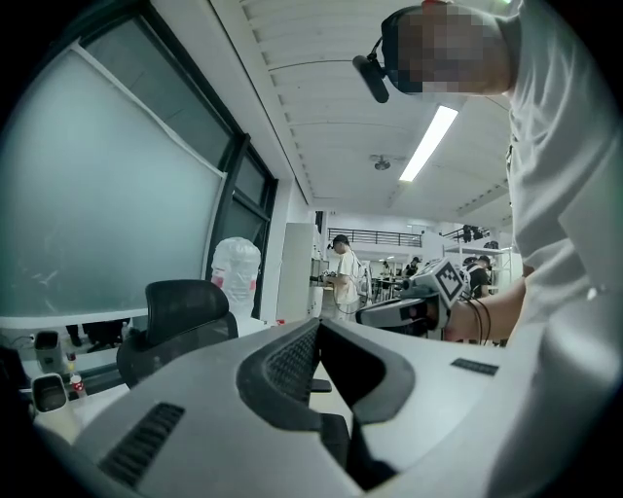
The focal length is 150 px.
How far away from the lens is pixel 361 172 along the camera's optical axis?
2.315 metres

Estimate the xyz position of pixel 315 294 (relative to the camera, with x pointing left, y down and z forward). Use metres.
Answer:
(-0.028, 0.770, 2.358)

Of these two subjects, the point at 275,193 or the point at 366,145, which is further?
the point at 275,193

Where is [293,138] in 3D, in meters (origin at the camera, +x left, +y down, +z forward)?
(0.281, -1.485, 1.723)

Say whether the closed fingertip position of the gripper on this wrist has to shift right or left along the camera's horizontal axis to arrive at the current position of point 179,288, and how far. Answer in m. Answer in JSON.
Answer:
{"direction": "left", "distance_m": 0.454}

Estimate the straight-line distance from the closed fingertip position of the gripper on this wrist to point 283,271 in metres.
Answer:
1.939

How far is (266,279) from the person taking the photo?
6.505ft

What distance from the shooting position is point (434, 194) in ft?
8.006

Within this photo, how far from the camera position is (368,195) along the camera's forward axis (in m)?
3.014

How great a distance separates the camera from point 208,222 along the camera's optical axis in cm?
114.8

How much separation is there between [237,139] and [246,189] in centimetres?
61.9

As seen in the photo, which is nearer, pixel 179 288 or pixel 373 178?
pixel 179 288

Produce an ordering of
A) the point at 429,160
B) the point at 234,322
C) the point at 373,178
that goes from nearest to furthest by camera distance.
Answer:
the point at 234,322, the point at 429,160, the point at 373,178

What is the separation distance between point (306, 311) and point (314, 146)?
2.289m

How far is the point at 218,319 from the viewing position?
1.676ft

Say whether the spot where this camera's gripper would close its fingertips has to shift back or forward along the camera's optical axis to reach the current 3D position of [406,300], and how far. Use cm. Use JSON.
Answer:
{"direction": "forward", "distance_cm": 10.6}

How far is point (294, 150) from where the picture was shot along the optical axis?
1886 mm

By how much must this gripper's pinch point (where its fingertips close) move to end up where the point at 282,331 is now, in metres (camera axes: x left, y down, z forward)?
(0.027, -0.002, -0.027)

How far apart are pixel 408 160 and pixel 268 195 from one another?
2008mm

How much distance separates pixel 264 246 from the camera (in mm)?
2060

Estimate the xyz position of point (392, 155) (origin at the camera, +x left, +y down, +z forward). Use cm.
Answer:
(-113.3, -133.8, 177.2)

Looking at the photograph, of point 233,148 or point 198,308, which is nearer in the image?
point 198,308

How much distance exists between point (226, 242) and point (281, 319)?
1.544 m

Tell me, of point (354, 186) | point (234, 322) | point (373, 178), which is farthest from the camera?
point (354, 186)

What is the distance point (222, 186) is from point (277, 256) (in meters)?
1.136

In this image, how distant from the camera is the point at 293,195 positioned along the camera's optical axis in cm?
232.9

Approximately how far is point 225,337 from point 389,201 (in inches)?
139.15
